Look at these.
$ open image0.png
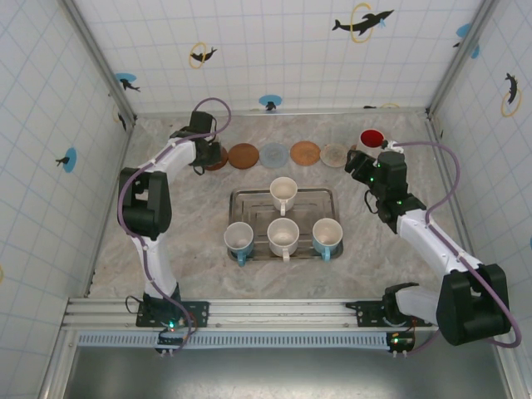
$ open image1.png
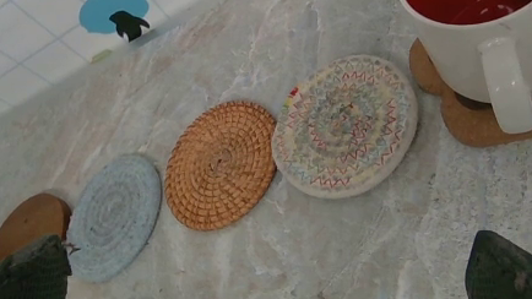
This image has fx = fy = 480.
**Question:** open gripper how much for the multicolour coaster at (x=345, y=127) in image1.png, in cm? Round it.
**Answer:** 10

